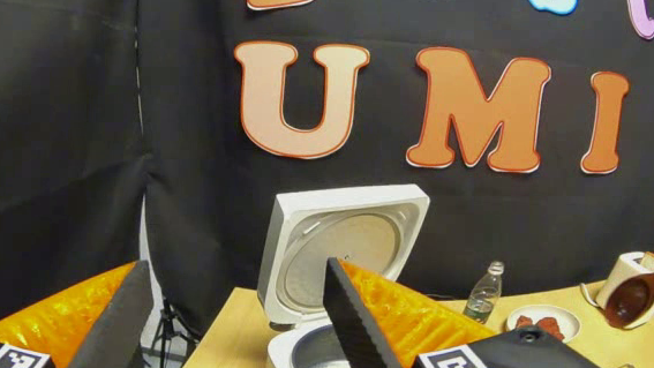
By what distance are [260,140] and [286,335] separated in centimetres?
54.9

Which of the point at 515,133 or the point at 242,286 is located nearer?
the point at 515,133

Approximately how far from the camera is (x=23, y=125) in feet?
1.526

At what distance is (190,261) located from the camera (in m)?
1.056

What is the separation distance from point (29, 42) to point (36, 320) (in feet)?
2.108

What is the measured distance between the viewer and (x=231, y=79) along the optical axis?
34.65 inches

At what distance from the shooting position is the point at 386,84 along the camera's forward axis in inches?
32.64

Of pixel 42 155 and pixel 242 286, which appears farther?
pixel 242 286

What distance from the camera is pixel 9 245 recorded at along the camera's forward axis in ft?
1.489

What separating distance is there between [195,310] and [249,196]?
53.4 centimetres

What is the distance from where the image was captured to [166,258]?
1044mm

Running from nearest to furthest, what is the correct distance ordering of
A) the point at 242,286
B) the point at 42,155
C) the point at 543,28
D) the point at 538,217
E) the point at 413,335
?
the point at 413,335, the point at 42,155, the point at 543,28, the point at 538,217, the point at 242,286

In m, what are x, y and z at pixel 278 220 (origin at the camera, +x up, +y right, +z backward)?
(-0.051, -0.056, -0.438)

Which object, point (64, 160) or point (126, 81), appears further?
point (126, 81)

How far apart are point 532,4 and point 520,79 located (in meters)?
0.226

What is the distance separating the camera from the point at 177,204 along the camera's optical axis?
0.996 m

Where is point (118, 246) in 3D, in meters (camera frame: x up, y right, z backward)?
(-0.210, -0.529, -0.847)

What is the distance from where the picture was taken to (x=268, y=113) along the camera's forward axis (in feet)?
2.866

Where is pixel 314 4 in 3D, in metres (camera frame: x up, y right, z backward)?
(0.488, -0.012, -0.795)

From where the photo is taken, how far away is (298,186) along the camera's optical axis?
92.3 centimetres

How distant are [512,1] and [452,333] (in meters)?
0.946

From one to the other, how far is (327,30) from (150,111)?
0.533 m

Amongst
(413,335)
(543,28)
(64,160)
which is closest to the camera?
(413,335)
